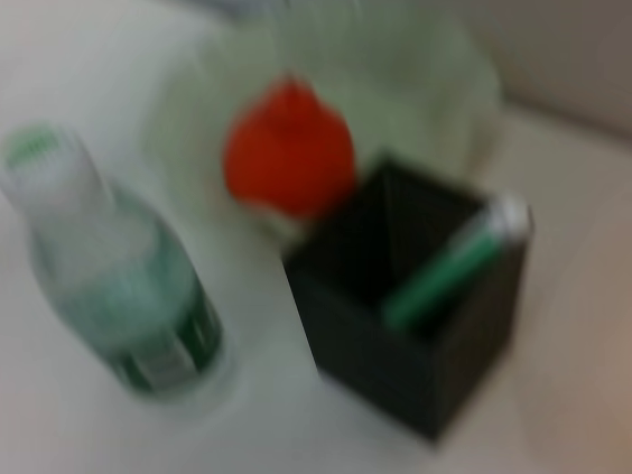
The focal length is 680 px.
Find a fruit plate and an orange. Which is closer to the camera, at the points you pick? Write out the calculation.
Fruit plate: at (442, 72), depth ≈ 42.0 cm
Orange: at (289, 155), depth ≈ 37.4 cm
Compare the depths: 37.4 < 42.0
Answer: orange
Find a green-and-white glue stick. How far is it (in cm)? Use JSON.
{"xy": [454, 267], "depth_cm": 27.1}
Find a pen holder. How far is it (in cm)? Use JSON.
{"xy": [418, 317], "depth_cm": 28.8}
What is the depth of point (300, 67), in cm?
48.7
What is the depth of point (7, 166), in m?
0.23
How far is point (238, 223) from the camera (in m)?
0.41
